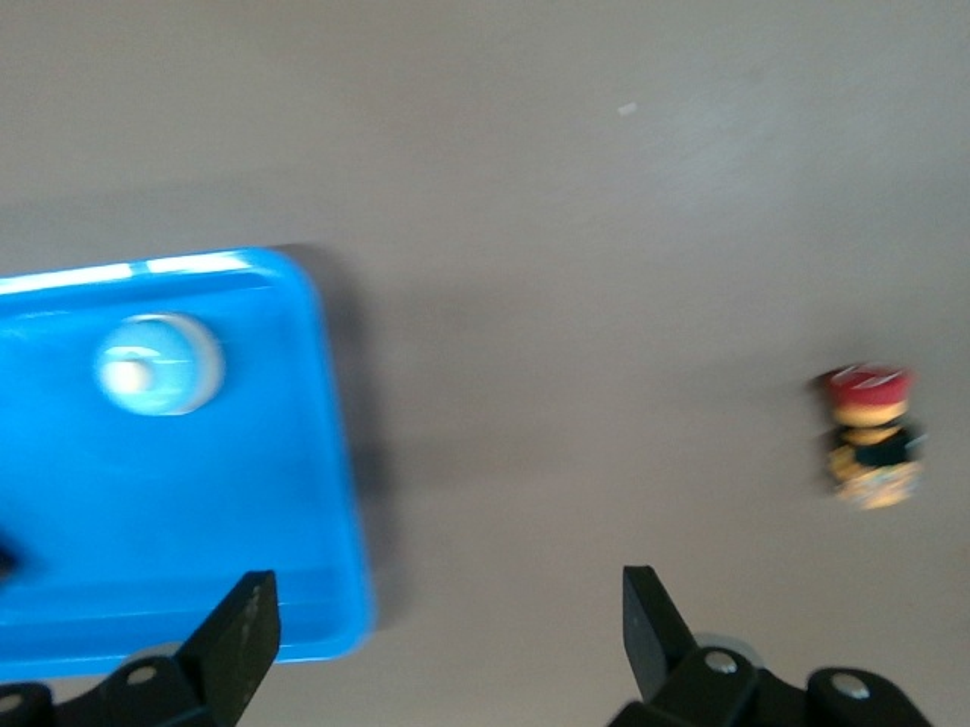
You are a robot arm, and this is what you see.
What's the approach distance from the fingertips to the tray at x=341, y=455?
Approx. 7.2 inches.

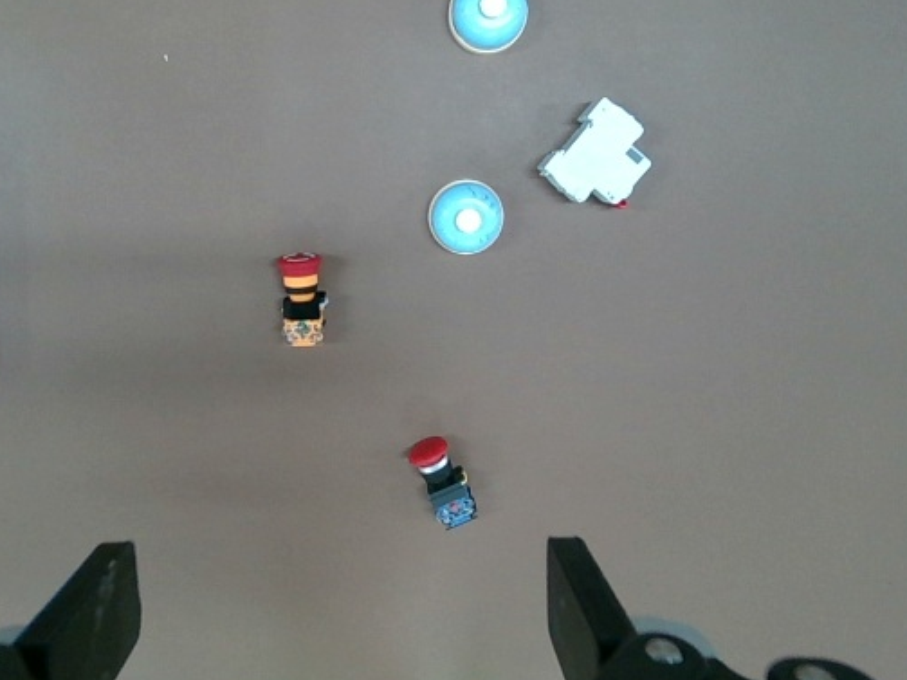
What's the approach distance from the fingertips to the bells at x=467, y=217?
Approx. 16.6 inches.

